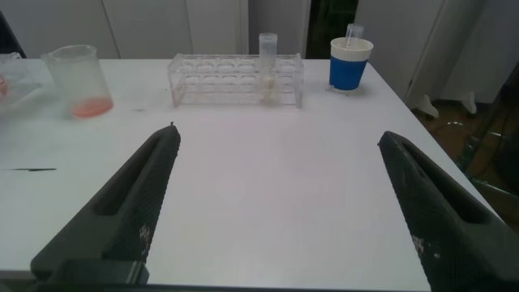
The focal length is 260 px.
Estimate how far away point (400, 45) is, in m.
1.45
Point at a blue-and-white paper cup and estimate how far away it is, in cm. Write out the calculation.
Location: (350, 55)
Opposite edges: (350, 90), (352, 38)
Span in pixels = sqrt((352 - 350)^2 + (90 - 38)^2) = 52 px
Actual span ≈ 9.7 cm
Depth = focal length * actual span / span in pixels = 260 * 9.7 / 52 = 48.5 cm
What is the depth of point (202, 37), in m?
1.28
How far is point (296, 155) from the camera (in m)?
0.38
